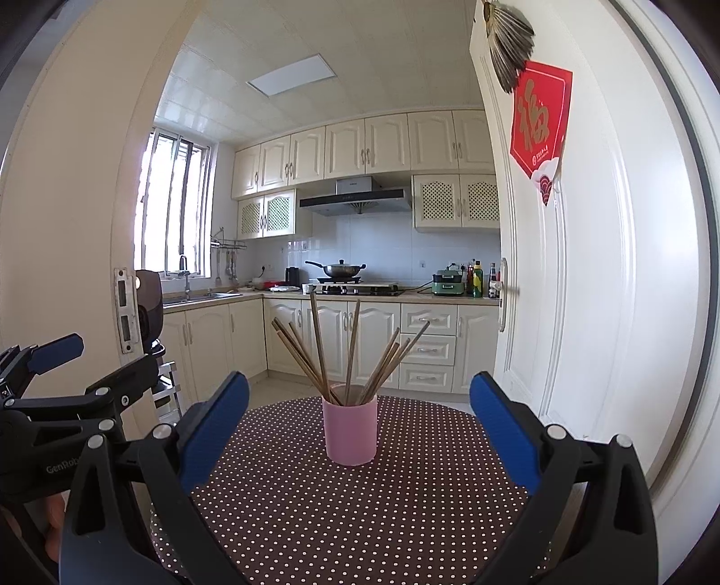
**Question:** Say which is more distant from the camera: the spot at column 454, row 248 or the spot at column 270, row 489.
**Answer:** spot at column 454, row 248

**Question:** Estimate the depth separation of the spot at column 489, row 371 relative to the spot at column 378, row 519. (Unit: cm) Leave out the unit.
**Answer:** 151

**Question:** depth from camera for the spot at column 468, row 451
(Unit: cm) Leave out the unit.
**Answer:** 37

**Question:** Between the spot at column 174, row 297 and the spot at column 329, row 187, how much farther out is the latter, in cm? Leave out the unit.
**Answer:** 40

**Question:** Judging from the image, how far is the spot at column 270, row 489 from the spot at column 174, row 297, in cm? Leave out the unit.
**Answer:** 219

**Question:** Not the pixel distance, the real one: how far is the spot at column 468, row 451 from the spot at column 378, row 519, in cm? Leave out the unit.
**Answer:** 19

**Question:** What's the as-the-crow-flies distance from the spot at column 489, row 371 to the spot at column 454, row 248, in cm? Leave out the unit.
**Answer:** 105

